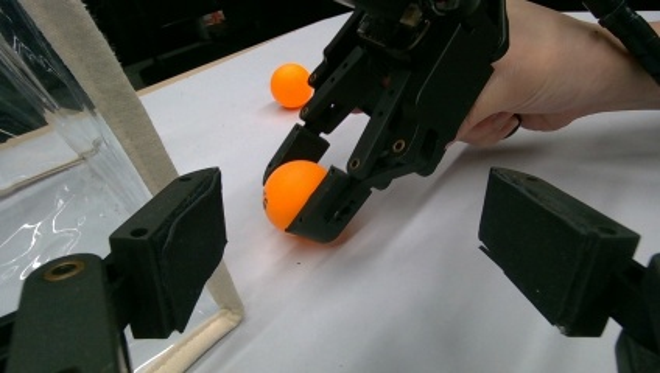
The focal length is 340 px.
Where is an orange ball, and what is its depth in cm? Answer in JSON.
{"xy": [294, 181], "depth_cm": 16.8}
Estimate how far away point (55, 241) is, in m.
0.214
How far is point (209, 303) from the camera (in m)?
0.163
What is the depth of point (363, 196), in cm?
15.7
